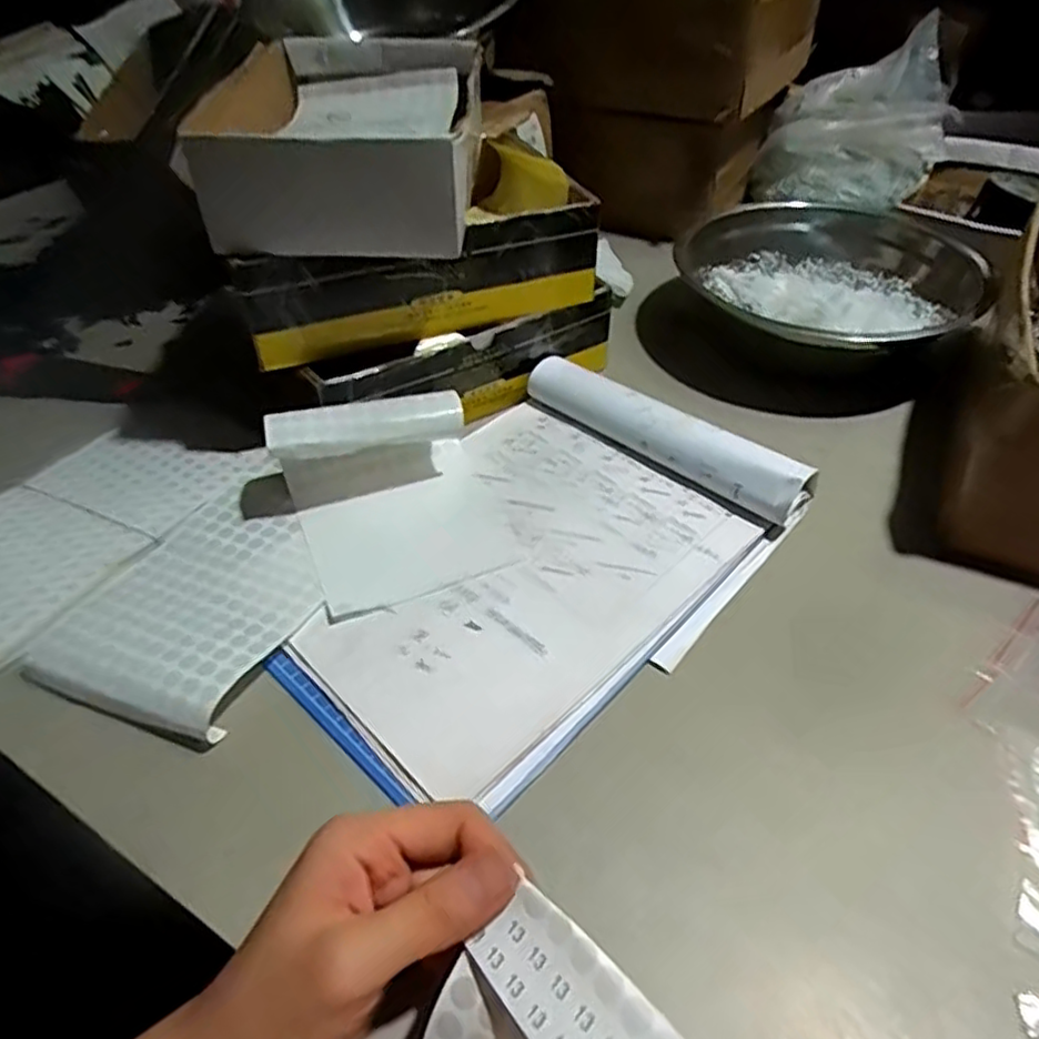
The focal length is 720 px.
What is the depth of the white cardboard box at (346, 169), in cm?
50.9
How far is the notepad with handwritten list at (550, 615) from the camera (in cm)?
44.6
